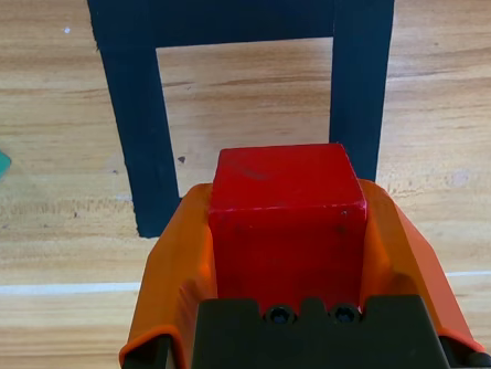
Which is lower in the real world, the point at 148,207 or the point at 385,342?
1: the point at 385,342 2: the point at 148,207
2
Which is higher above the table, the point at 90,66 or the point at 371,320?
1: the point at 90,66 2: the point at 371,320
2
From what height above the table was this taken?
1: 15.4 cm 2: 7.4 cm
1
